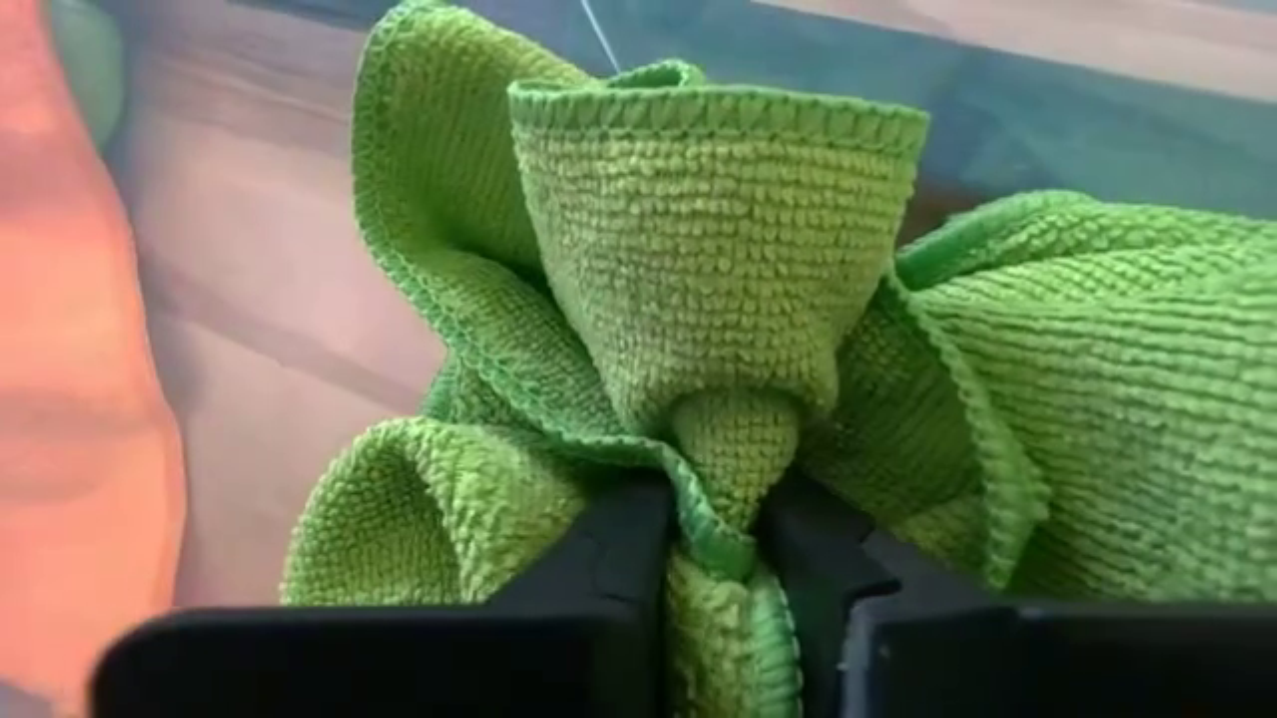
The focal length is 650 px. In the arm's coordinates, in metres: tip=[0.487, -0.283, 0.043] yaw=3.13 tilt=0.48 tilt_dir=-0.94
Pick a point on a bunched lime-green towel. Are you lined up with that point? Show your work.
Bunched lime-green towel: pixel (721, 300)
Spot straight below the gripper: (711, 471)
Offset right in the image: about 0.007 m
Offset up in the image: about 0.025 m
Image right, in the arm's axes = (cos(yaw), sin(yaw)) = (cos(3.13), sin(3.13)) = (-1.000, 0.012)
Image up, in the arm's axes = (-sin(yaw), cos(yaw)) = (-0.012, -1.000)
Move = offset right * image right + offset up * image up = 0.007 * (-1.000, 0.012) + 0.025 * (-0.012, -1.000) = (-0.007, -0.025) m
Goal = tip + move = (0.487, -0.283) + (-0.007, -0.025) = (0.480, -0.308) m
Distance to move = sqrt((-0.007)^2 + (-0.025)^2) = 0.026 m
Lined up (within 0.02 m)? 0.026 >= 0.02, so no
